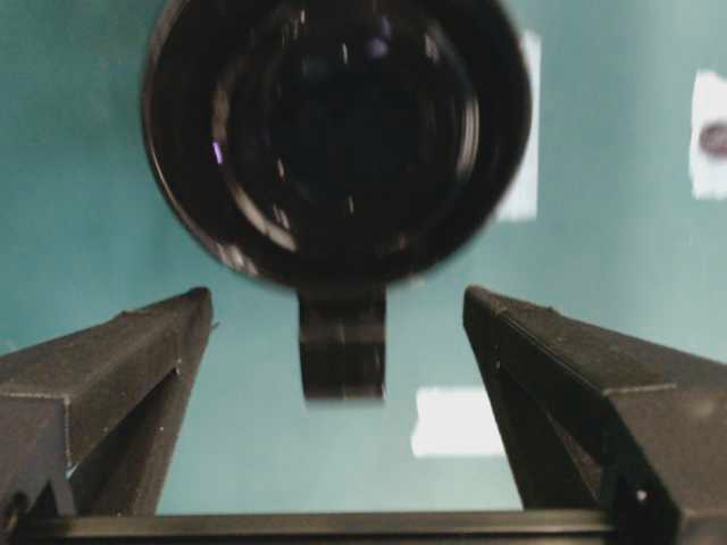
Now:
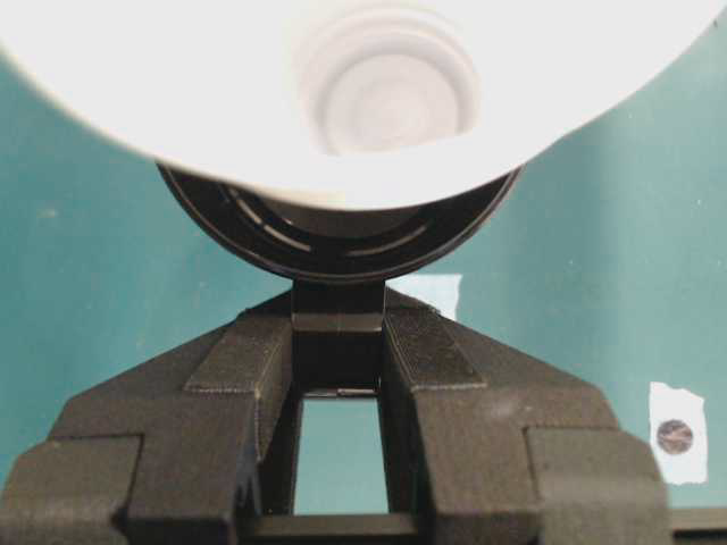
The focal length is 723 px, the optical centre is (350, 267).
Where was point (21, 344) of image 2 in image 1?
out of view
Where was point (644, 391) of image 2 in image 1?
[688, 84]
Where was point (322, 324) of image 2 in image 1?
moved
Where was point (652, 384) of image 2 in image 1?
[698, 76]
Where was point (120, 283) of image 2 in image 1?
out of view
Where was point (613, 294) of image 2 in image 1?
out of view
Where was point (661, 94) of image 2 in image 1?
out of view
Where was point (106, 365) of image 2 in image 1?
[36, 59]
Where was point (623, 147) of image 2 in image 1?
out of view
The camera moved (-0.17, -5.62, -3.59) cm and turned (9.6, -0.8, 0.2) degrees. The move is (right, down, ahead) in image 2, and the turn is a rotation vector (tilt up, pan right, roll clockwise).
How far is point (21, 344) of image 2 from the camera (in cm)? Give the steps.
Match in image 1: out of view, so can't triangulate
Depth ≈ 24.6 cm
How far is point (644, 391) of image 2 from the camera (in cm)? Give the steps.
Match in image 1: (688, 84)
Lens distortion: small
Corrected for the turn = (688, 84) rotated by (-9.6, 0.8, -0.2) degrees = (690, 207)
Disparity in y = 207 - 391 = -184 px
Pixels from centre = 207 - 267 = -60 px
Depth = (focal length × move down - pixels from centre × move ahead) / disparity = (723 × (-5.62) - (-60) × (-3.59)) / (-184) = (-4063.26 - 215.4) / (-184) = -4278.66 / (-184) = 23.3 cm
